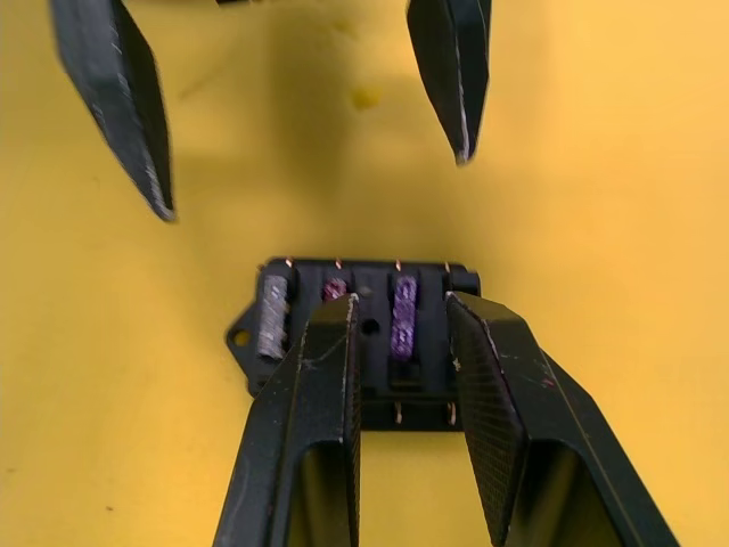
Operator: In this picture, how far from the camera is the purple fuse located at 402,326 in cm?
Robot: 12.5 centimeters
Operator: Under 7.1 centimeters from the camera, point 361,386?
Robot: no
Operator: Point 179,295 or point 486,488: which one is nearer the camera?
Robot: point 486,488
